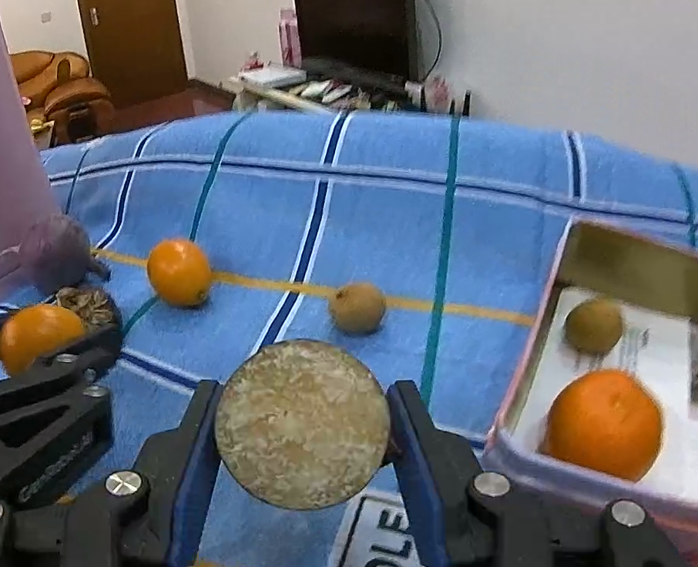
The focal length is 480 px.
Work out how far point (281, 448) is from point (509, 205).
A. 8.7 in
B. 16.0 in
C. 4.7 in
A
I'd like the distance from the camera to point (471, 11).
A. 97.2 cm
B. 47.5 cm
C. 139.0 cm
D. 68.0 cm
C
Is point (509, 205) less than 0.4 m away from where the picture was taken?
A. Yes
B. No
A
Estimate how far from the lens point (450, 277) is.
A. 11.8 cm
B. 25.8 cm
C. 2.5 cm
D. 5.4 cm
B
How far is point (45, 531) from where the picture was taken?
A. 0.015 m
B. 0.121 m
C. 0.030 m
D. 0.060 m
D
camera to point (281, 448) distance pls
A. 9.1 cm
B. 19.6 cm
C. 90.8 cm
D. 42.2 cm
A
